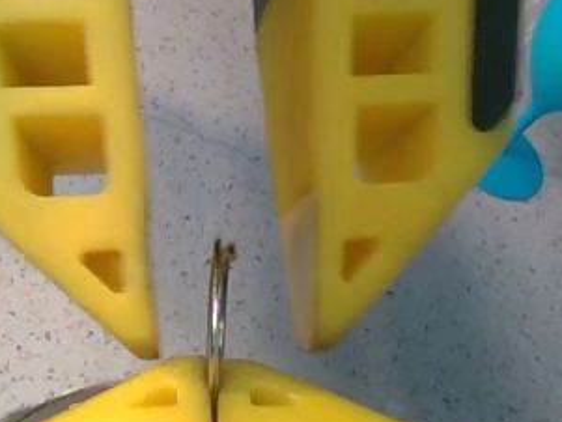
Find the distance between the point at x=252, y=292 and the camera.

15.4 inches.

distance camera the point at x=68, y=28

3.3 inches.

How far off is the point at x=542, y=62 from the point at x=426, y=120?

14.6 inches.

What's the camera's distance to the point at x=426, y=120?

3.8 inches.

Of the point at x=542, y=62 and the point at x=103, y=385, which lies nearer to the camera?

The point at x=103, y=385.

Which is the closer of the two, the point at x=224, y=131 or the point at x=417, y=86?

The point at x=417, y=86.

